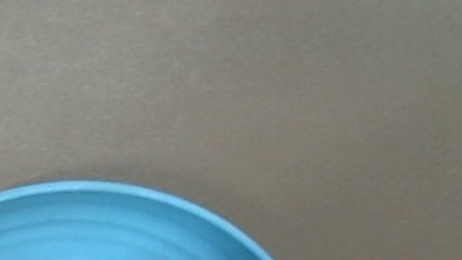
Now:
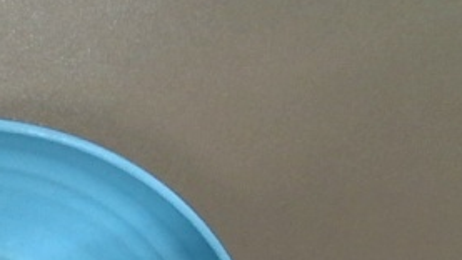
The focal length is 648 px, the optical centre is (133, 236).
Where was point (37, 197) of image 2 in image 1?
[140, 247]
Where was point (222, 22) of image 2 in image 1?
[295, 96]
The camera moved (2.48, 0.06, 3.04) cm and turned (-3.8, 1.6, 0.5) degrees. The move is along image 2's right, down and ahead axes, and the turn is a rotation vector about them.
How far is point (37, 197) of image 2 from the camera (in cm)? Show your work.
Match in image 1: (140, 247)
Lens distortion: small
With the camera's turn undone = (140, 247) rotated by (3.8, -1.6, -0.5) degrees = (122, 204)
Disparity in x = 122 - 37 = 85 px
Pixels from centre = 122 - 133 = -11 px
Depth = (focal length * move right - pixels from centre * move ahead) / disparity = (648 * 2.48 - (-11) * 3.04) / 85 = (1607.04 - (-33.44)) / 85 = 1640.48 / 85 = 19.3 cm
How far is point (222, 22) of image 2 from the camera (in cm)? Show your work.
Match in image 1: (295, 96)
Lens distortion: small
With the camera's turn undone = (295, 96) rotated by (3.8, -1.6, -0.5) degrees = (277, 50)
Disparity in x = 277 - 222 = 55 px
Pixels from centre = 277 - 133 = 144 px
Depth = (focal length * move right - pixels from centre * move ahead) / disparity = (648 * 2.48 - 144 * 3.04) / 55 = (1607.04 - 437.76) / 55 = 1169.28 / 55 = 21.3 cm
